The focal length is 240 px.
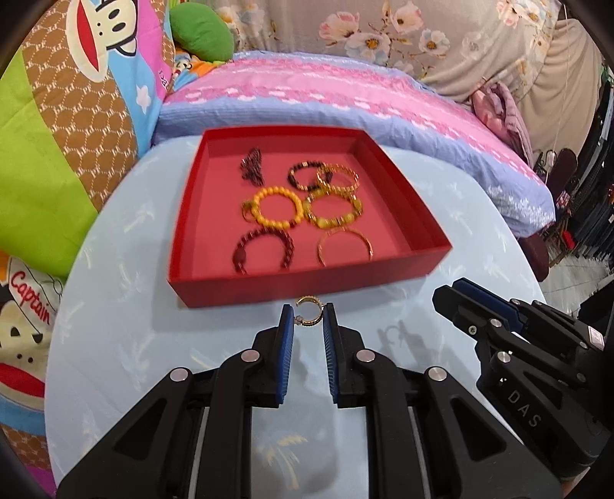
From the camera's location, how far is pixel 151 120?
13.02 inches

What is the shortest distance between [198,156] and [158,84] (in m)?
0.31

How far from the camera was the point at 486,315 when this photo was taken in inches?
3.83

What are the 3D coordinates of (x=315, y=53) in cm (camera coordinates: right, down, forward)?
(3.9, -93.4, 84.2)

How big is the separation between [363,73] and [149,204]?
947 millimetres

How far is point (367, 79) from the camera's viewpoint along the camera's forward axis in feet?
2.35

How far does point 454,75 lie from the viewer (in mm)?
774

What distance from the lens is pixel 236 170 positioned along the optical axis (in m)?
0.30

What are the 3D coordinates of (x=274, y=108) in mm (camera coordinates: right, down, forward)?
(-61, -267, 387)

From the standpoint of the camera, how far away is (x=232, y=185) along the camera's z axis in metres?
0.28

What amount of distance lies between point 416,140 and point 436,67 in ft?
2.97

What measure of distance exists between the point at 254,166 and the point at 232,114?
186 millimetres

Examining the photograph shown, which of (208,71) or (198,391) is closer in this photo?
(198,391)

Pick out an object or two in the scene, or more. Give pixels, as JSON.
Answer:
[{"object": "small gold hoop earring", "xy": [309, 309]}]

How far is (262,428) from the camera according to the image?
0.13 meters

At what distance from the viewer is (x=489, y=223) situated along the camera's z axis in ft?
1.03

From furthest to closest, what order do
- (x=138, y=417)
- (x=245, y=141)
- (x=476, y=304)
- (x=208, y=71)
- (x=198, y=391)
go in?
(x=208, y=71)
(x=245, y=141)
(x=476, y=304)
(x=198, y=391)
(x=138, y=417)

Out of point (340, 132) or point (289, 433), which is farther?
point (340, 132)
